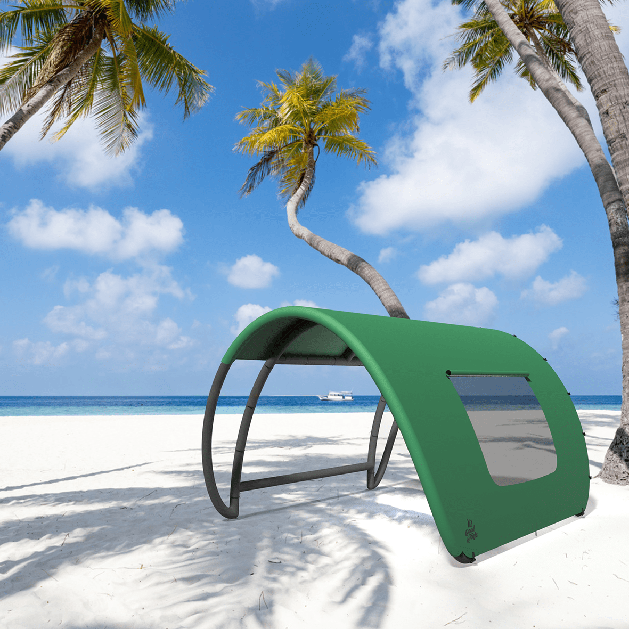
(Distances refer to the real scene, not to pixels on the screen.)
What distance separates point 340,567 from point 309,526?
100 cm

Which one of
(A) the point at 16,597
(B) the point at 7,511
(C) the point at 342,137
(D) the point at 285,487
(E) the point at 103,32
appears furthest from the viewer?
(C) the point at 342,137

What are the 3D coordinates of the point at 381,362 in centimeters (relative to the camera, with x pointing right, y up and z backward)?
(42, -30, -288)

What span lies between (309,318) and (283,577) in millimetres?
1804

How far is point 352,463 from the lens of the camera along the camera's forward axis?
8.12m

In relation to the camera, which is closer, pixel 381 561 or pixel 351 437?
pixel 381 561

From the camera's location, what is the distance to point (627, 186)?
455 centimetres

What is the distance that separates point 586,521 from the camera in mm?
4234

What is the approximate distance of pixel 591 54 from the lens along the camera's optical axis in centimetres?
466

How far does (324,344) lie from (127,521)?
2.62 meters

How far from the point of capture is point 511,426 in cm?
826

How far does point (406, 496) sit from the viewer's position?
5434 millimetres

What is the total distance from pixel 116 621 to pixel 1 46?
10.6 m

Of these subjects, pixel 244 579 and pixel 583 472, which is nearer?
pixel 244 579

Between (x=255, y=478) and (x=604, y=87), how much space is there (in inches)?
251

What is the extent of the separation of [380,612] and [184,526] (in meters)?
2.30

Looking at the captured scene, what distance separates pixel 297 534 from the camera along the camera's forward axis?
4074 millimetres

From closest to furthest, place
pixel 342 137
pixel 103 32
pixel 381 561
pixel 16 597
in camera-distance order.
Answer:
pixel 16 597
pixel 381 561
pixel 103 32
pixel 342 137

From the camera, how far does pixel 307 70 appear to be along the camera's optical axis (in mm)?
11945

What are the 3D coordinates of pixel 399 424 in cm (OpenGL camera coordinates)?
(50, -65, -272)

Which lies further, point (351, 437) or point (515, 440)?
point (351, 437)

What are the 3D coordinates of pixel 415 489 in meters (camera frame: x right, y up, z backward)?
(1.28, -2.21, -5.82)

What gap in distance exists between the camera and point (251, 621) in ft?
8.50
